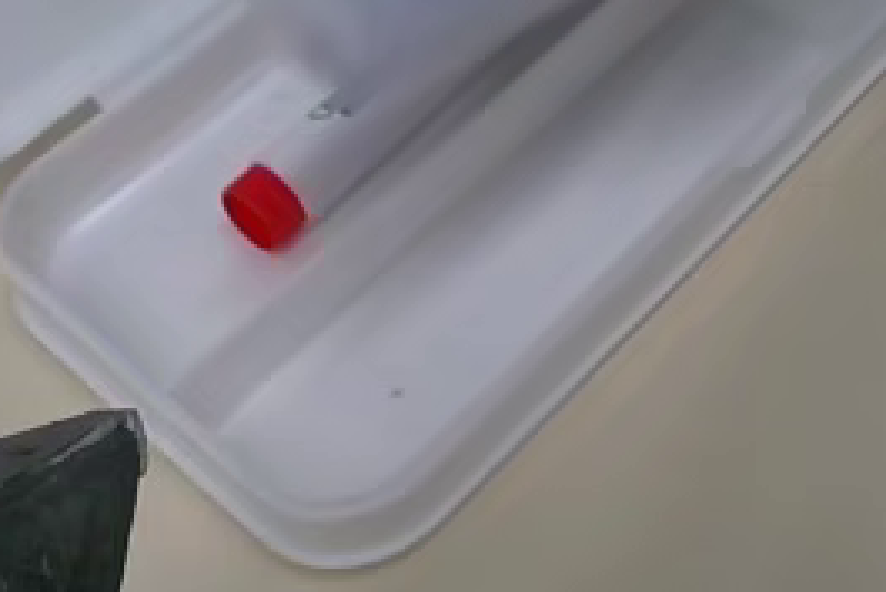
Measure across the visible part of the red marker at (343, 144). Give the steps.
Actual span ≈ 1.5 cm
Opposite edges: (313, 112), (370, 173)
Span in pixels = √((370 − 313)² + (173 − 112)²) = 83 px
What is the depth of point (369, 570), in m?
0.191
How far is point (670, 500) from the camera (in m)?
0.195
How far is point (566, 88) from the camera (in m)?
0.234
